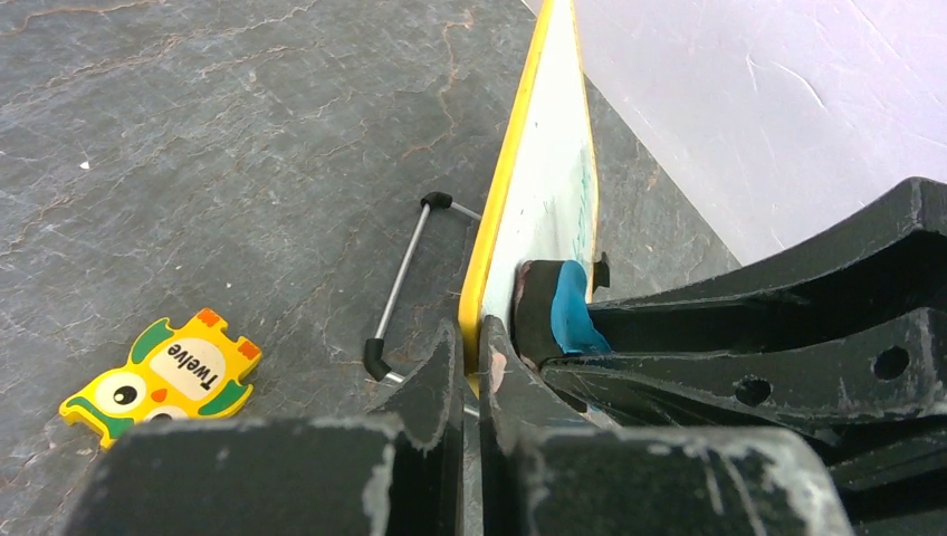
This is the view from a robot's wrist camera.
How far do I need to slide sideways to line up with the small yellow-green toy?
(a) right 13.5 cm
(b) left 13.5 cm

(b)

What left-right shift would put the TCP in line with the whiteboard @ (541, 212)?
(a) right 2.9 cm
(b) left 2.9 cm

(a)

